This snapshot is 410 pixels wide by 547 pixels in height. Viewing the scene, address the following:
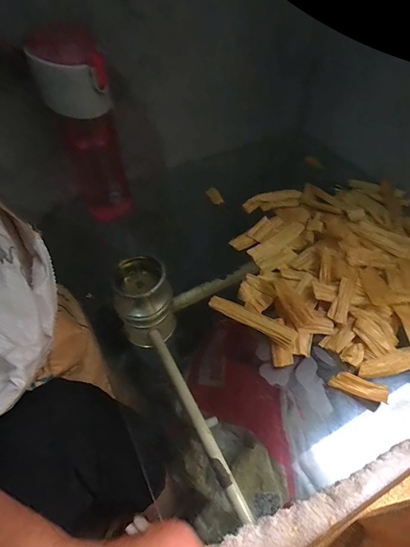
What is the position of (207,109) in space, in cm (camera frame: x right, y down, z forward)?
(0.4, -28.4, 54.9)

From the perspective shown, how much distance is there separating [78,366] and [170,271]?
29.4 cm

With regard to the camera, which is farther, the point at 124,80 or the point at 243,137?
the point at 243,137

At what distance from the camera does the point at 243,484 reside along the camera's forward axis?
0.435 meters

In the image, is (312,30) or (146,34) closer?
(146,34)

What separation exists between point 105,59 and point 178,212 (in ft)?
0.912

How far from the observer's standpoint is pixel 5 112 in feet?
1.255

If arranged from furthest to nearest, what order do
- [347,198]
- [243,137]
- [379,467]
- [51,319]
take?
[243,137]
[347,198]
[51,319]
[379,467]

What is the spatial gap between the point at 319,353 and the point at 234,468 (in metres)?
0.232

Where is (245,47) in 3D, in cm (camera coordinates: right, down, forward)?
(6.6, -36.7, 51.7)

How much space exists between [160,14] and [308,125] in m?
0.316

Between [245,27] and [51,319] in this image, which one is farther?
[245,27]

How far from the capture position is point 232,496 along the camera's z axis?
0.336 metres

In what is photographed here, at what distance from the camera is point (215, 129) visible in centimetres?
57.8

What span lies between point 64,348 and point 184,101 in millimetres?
417

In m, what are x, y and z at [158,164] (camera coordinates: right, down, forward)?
(-0.079, -0.184, 0.538)

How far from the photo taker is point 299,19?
1.656 feet

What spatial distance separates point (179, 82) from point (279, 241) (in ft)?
0.974

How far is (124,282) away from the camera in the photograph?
43.7cm

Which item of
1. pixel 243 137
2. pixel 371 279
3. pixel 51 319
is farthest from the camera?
pixel 243 137

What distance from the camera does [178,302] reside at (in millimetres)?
481

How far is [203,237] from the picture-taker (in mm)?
664

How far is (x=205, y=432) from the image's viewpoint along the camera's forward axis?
374 mm
